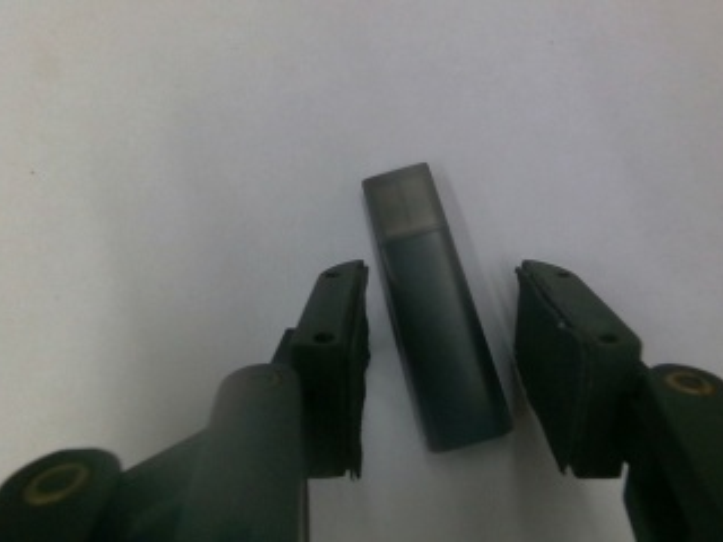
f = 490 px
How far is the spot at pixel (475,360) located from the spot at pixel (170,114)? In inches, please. 4 inches
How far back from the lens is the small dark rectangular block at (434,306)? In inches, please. 4 inches
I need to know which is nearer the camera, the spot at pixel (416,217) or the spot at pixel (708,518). the spot at pixel (708,518)
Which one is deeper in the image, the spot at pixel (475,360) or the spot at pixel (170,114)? the spot at pixel (170,114)
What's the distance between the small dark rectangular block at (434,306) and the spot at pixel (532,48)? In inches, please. 3 inches
